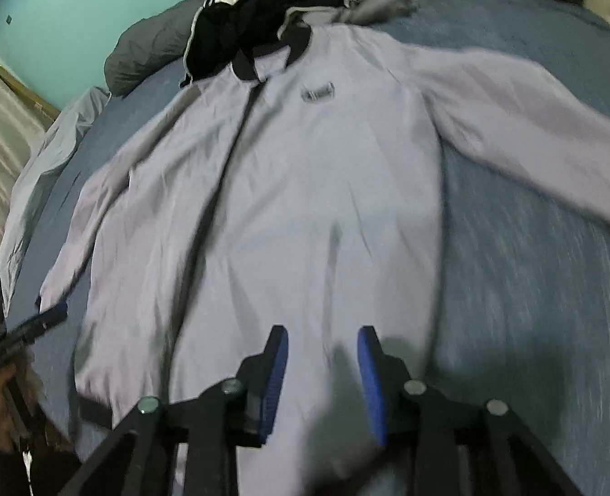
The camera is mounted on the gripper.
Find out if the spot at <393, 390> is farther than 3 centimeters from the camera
yes

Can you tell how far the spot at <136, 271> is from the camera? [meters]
roughly 0.298 meters

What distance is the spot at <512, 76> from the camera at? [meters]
roughly 0.177 meters

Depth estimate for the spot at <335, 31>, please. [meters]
roughly 0.360 meters

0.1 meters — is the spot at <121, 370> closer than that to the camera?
no

